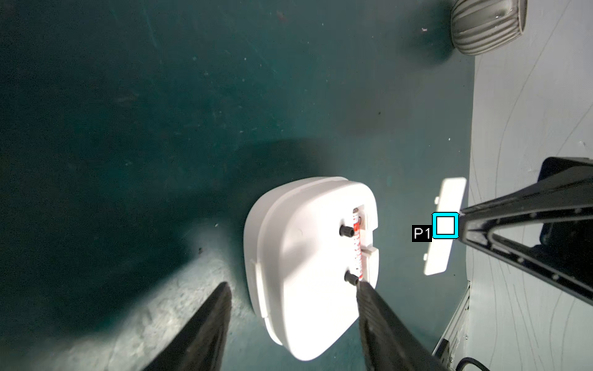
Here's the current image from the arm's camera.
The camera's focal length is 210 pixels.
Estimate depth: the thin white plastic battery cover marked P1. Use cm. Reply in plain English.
The estimated depth of the thin white plastic battery cover marked P1 from the camera is 12.4 centimeters.
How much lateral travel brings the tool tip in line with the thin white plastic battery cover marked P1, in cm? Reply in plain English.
The horizontal offset in the image from the tool tip to the thin white plastic battery cover marked P1 is 9.0 centimeters right.
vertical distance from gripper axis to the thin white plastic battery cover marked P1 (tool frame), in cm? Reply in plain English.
According to the wrist camera, the thin white plastic battery cover marked P1 sits relative to the claw's center line at 0.9 centimeters up.
